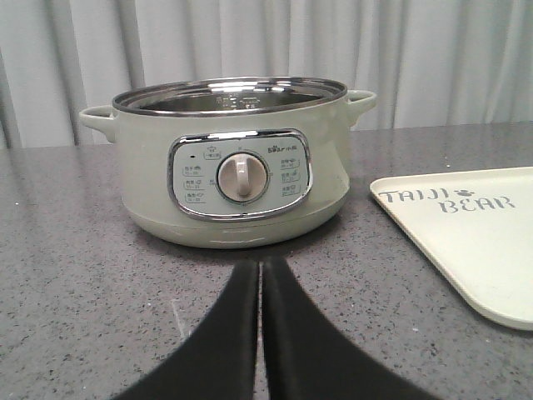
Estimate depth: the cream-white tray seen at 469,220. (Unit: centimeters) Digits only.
40.9
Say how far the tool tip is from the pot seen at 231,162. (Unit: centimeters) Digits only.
20.4
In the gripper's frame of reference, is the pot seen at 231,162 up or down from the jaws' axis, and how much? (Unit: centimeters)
down: 3.1
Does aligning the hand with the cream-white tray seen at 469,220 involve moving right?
yep
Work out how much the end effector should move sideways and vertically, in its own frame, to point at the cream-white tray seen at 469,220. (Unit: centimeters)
right: 21.5; down: 11.3
